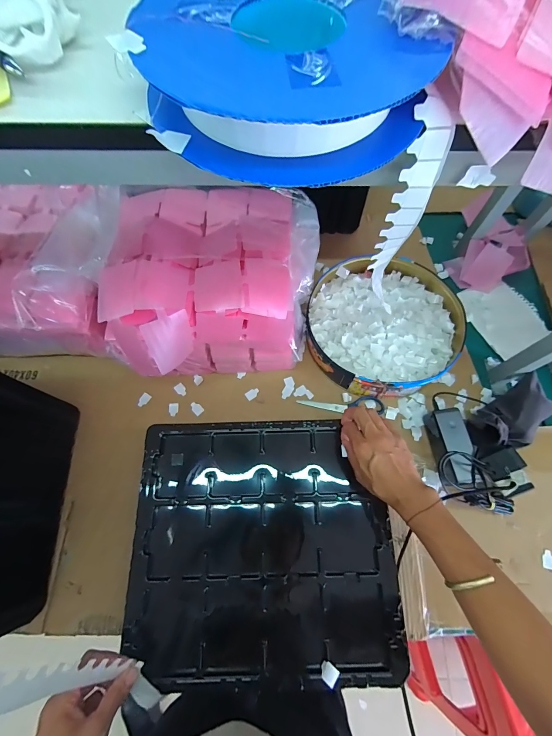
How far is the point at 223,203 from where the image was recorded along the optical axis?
2.003 ft

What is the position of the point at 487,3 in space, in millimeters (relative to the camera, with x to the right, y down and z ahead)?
(120, -208, 179)

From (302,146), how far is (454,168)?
0.139 metres

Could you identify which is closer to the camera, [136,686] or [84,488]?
[136,686]

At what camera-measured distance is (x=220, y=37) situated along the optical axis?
20.2cm

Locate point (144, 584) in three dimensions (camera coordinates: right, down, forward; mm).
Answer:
(-180, 297, 431)

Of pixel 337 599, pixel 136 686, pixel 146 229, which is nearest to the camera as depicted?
pixel 136 686

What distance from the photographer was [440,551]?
34.7 centimetres

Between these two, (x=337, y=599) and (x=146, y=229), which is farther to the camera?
(x=337, y=599)

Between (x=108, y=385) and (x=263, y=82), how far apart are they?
581 mm

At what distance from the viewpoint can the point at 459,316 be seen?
2.072 feet

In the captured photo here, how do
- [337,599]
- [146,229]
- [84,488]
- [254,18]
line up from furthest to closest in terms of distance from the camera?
1. [337,599]
2. [84,488]
3. [146,229]
4. [254,18]

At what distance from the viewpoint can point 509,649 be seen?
280 mm

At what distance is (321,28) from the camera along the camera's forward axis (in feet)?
0.668

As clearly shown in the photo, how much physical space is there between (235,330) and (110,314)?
0.190m

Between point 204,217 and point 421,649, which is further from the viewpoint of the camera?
point 421,649

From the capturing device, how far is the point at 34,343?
22.86 inches

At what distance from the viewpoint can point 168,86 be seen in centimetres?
18.0

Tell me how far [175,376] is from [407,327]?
479mm

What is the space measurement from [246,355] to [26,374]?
1.509 ft

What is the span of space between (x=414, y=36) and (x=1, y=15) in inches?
11.93

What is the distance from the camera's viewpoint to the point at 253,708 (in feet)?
1.544

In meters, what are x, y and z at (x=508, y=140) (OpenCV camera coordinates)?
(0.158, -0.155, 0.214)
